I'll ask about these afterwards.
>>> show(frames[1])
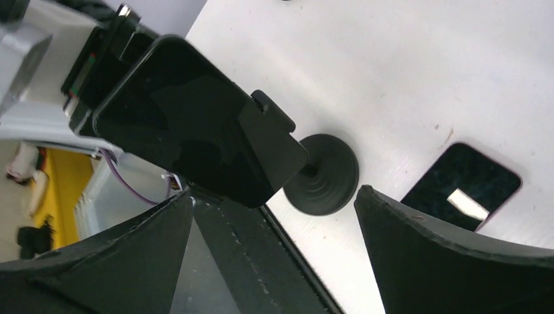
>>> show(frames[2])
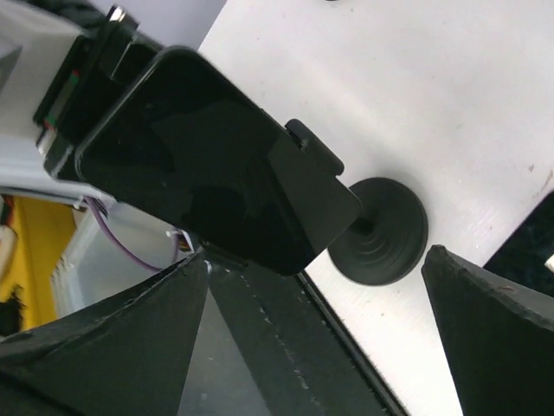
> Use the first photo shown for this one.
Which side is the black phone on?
left
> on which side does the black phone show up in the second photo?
left
